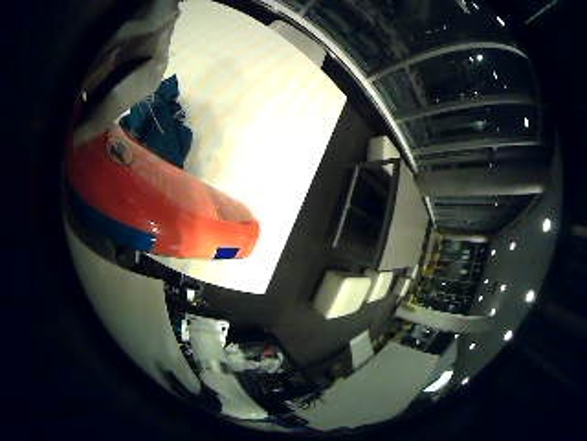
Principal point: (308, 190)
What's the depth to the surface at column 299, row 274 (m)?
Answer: 1.217 m
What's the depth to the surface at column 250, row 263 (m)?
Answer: 0.365 m
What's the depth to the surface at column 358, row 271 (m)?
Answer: 1.772 m
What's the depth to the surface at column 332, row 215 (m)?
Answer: 1.487 m
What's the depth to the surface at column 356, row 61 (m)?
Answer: 1.544 m
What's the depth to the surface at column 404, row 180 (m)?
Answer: 1.147 m
